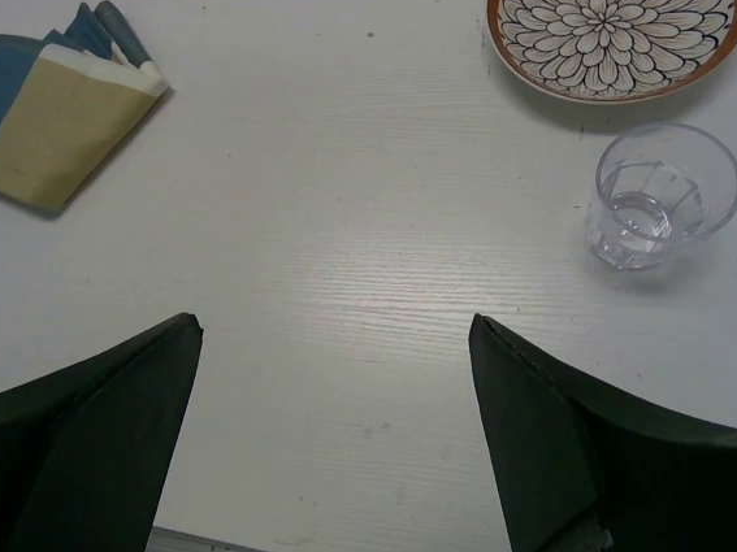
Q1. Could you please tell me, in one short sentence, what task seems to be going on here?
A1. The open gripper seems to be setting or clearing a table.

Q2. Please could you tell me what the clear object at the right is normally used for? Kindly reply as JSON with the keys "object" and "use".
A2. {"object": "clear cup", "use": "drinking"}

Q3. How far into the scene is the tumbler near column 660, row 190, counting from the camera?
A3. Roughly 15.7 inches from the viewpoint.

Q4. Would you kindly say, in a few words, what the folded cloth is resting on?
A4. The white tabletop

